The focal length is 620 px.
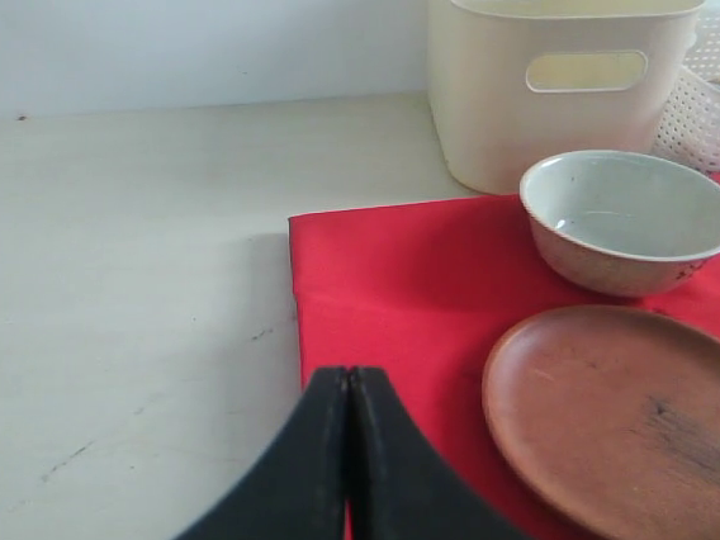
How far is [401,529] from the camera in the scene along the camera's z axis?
68mm

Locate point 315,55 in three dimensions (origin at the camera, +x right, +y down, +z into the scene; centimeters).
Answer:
(-4.5, -21.4, 61.4)

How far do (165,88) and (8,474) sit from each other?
42.2 centimetres

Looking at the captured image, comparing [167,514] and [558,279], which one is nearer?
[167,514]

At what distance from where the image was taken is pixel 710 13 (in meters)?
0.587

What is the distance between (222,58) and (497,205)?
32.7cm

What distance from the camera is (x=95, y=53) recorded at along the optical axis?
0.585m

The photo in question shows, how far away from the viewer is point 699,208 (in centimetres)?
37.1

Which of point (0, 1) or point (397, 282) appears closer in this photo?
point (397, 282)

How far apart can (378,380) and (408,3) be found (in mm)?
560

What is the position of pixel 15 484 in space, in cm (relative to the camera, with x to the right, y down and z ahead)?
(-16.1, 10.0, 29.6)

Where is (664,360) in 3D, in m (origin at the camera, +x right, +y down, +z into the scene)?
(0.154, 0.045, 0.324)

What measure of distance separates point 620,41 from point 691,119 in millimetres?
109

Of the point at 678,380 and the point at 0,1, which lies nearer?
the point at 678,380

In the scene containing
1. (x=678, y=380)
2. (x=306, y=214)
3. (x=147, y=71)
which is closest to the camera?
(x=678, y=380)

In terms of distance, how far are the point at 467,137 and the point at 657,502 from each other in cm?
28.7

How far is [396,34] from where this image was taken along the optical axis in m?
0.613

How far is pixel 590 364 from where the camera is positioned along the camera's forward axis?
32.8 centimetres

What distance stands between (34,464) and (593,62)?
492 millimetres

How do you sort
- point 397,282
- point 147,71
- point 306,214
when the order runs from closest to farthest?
1. point 397,282
2. point 306,214
3. point 147,71

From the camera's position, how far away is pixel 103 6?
1.838ft

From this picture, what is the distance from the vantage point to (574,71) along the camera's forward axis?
1.718 ft

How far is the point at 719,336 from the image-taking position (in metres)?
0.352
